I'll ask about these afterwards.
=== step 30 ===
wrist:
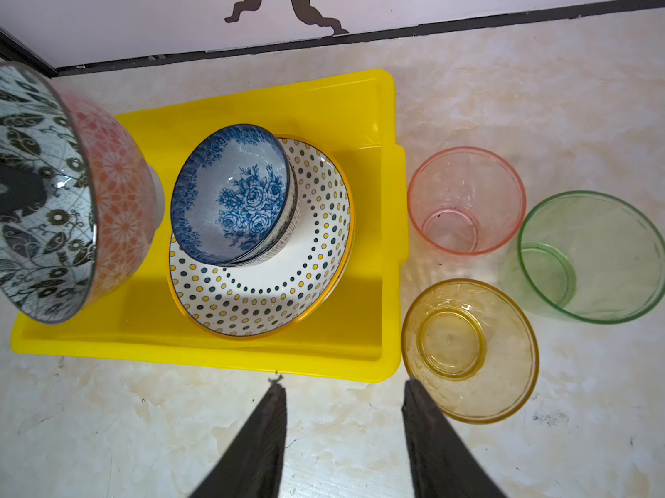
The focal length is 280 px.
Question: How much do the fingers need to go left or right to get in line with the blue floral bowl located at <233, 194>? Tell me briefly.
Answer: Best guess: 10.9 cm to the left.

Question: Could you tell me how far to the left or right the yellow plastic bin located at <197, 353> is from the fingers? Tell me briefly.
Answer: Something like 11.1 cm to the left.

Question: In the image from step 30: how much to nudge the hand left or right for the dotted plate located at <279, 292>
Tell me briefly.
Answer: Approximately 6.1 cm to the left.

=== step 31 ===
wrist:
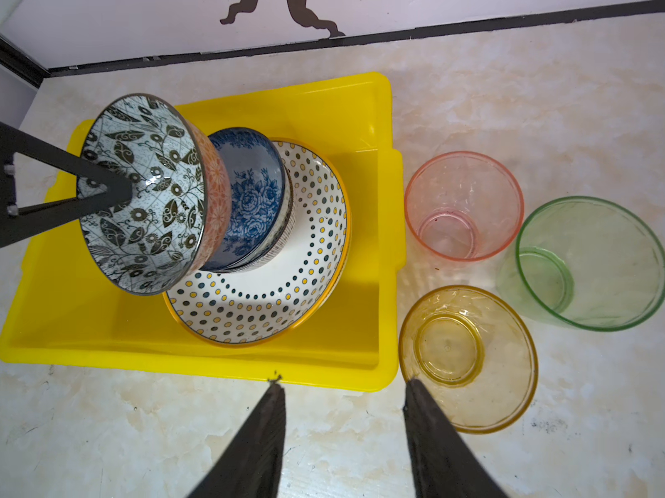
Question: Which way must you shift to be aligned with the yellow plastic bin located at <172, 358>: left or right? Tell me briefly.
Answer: I'm going with left.

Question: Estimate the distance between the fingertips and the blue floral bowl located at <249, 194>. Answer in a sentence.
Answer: The fingertips are 22.7 cm from the blue floral bowl located at <249, 194>.

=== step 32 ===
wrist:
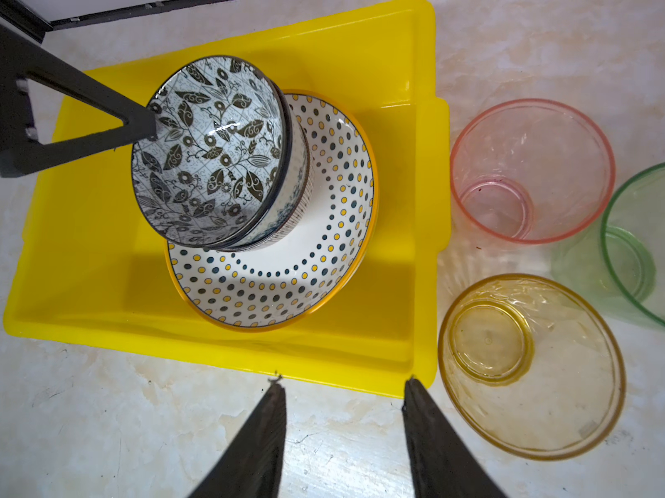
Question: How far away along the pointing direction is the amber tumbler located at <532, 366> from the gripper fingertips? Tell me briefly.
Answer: It's 8.1 cm.

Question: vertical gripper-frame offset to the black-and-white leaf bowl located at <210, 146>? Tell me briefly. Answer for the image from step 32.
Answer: Shift 4.8 cm up to line up.

